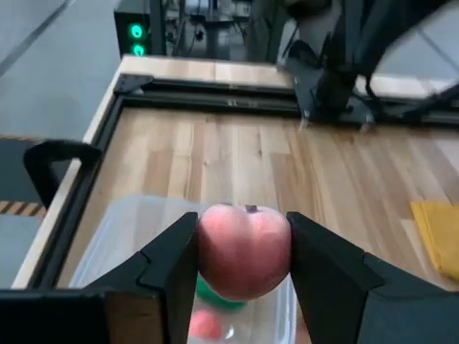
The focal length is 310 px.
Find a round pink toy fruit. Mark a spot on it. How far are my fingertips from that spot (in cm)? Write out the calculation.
Where the fingertips would meet: pixel (247, 228), depth: about 11.0 cm
Round pink toy fruit: pixel (246, 232), depth: about 9.1 cm
Forward = object depth - fingertip depth = 9.1 - 11.0 = -1.9 cm
Right of the fingertips: about -0.2 cm
Down from the fingertips: about -0.2 cm
Straight-line distance = sqrt(forward^2 + right^2 + down^2) = sqrt((-1.9)^2 + (-0.2)^2 + (-0.2)^2) = 1.9 cm
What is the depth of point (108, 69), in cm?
233.0
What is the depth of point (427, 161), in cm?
49.4
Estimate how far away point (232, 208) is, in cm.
9.9
